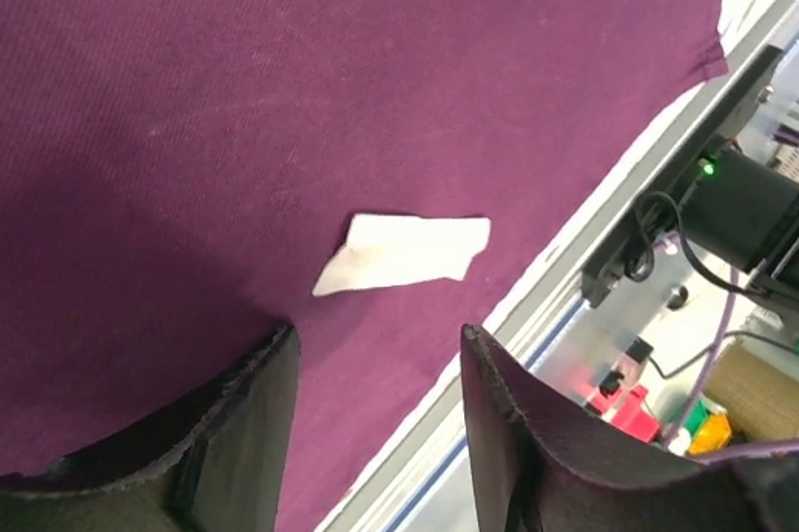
With respect to the fingers, the cloth located at [184, 62] is located on the left.
The camera depth at the cloth located at [184, 62] is 8 cm.
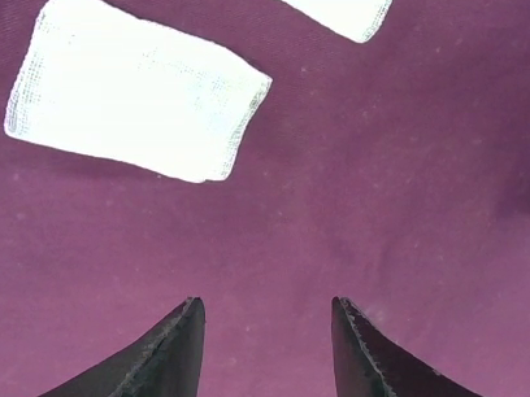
With respect to the fingers, the cloth located at [113, 86] is located on the left.
The camera depth at the cloth located at [113, 86] is 15 cm.
